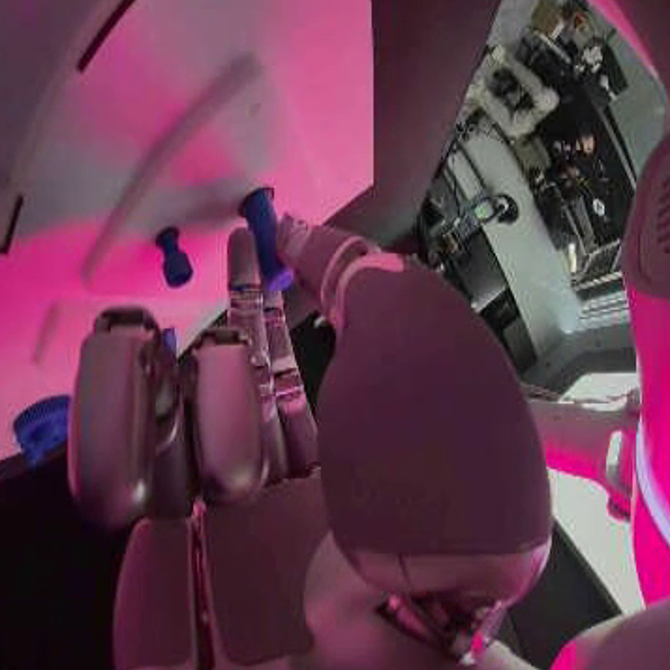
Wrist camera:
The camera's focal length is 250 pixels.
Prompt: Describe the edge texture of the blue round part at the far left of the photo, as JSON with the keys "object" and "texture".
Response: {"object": "blue round part", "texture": "ridged"}

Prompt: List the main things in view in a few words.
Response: robot hand, blue parts, pink-lit white surface, cluttered background equipment

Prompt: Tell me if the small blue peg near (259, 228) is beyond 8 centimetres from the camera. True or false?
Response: true

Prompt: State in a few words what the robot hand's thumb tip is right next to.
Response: a blue peg-like part

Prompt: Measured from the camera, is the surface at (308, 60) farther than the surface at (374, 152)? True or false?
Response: false

